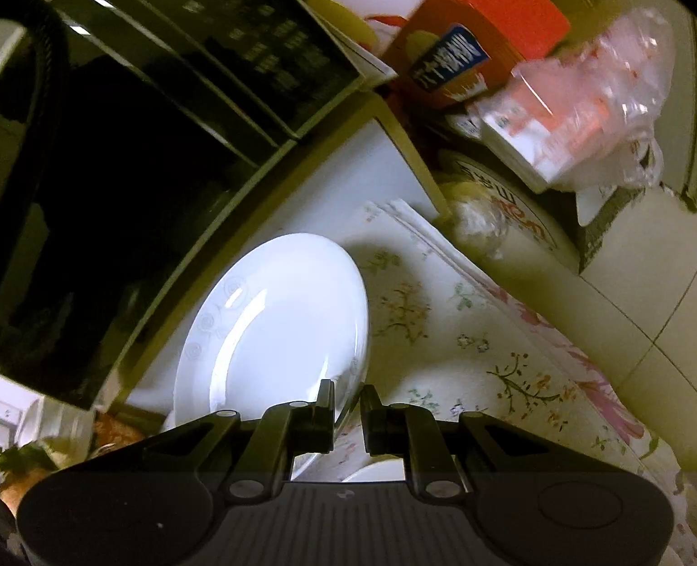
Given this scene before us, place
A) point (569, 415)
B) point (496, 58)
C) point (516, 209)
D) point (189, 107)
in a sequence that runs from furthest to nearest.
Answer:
point (516, 209) > point (496, 58) > point (189, 107) > point (569, 415)

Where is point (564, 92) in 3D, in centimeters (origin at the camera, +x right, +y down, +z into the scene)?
(18.9, -17.3, 21.5)

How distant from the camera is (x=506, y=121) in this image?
11.05 inches

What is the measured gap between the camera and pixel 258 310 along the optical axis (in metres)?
0.218

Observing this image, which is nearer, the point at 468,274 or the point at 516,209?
the point at 468,274

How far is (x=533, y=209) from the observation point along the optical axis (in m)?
0.452

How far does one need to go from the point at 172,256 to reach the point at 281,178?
0.423ft

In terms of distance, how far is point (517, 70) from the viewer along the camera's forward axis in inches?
8.03

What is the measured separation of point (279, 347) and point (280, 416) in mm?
113

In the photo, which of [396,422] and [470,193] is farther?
[470,193]

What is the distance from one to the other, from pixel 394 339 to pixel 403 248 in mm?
82

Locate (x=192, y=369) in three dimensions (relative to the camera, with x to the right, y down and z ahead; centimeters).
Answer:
(-11.2, 6.0, 21.5)

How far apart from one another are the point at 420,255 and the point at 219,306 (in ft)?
0.536

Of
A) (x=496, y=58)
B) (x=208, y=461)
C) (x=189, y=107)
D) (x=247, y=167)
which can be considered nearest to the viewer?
(x=208, y=461)

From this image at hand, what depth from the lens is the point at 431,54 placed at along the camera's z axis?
364 millimetres

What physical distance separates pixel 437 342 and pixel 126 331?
0.277 m

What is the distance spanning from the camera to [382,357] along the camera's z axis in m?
0.257

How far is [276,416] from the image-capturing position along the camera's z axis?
0.086 metres

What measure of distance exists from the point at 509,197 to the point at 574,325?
9.20 inches

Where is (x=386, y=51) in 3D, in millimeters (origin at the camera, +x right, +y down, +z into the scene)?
(58, -364, 433)

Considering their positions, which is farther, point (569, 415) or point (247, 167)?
point (247, 167)

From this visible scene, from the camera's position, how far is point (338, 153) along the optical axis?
0.319 m

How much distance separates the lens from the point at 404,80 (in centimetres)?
48.1
